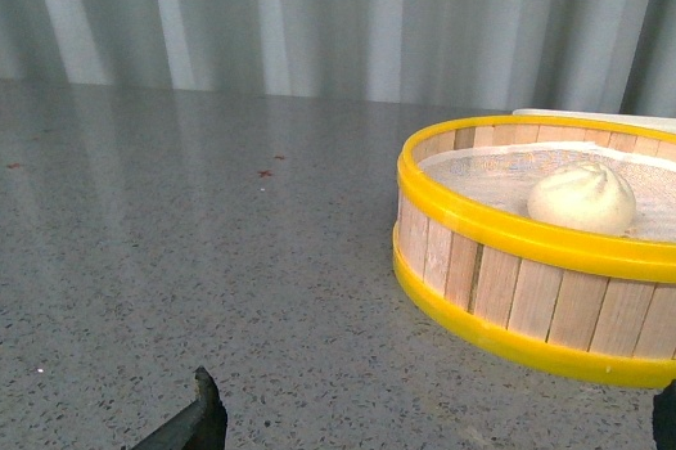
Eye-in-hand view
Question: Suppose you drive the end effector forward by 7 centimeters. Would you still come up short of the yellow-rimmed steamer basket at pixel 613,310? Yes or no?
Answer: yes

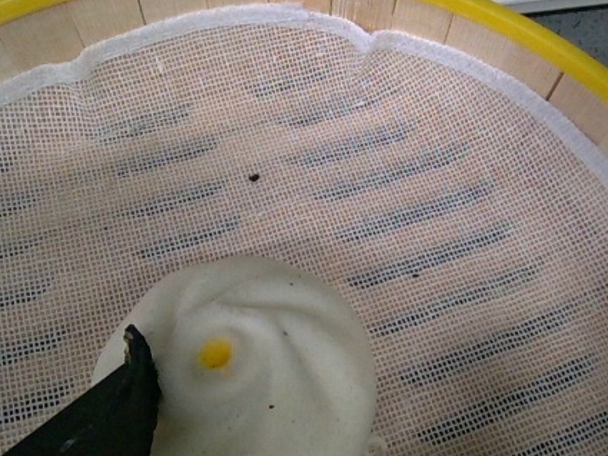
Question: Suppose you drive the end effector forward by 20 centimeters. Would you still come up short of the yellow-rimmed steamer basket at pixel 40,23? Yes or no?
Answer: no

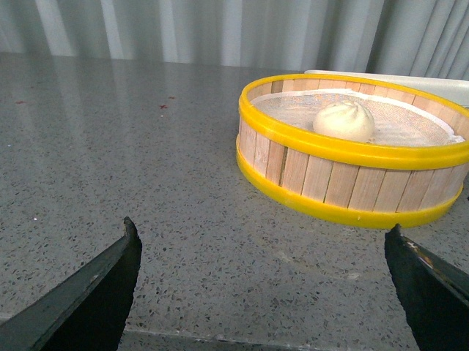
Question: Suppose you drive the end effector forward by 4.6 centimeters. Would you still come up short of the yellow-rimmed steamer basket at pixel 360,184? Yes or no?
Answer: yes

